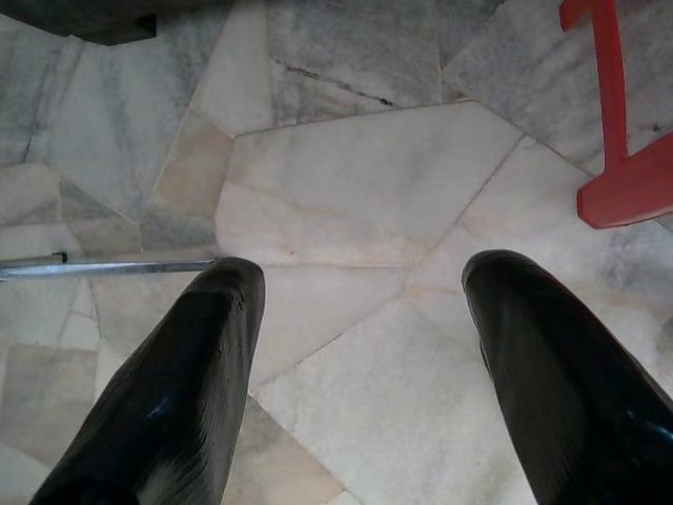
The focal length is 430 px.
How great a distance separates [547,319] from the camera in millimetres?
70

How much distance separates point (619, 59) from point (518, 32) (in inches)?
7.51

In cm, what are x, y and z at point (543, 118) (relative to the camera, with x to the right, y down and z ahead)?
(29.8, -20.0, 63.6)

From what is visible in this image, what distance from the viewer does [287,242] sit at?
755mm

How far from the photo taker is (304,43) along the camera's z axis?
0.733 m

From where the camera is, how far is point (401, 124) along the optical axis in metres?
0.693

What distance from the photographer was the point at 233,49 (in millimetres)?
775

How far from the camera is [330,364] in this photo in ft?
2.432

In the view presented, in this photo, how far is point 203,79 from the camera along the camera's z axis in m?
0.796

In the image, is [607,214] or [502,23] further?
[502,23]

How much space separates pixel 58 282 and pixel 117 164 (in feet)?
0.950

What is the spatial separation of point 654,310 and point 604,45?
0.368 metres

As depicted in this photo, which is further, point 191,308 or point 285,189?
point 285,189

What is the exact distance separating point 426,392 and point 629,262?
358 mm

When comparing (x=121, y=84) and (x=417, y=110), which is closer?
(x=417, y=110)

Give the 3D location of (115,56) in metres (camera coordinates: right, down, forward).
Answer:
(-0.456, -0.394, 0.853)

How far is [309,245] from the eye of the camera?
74.4 centimetres

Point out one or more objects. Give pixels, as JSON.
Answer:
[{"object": "thin metal rod", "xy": [106, 268]}]
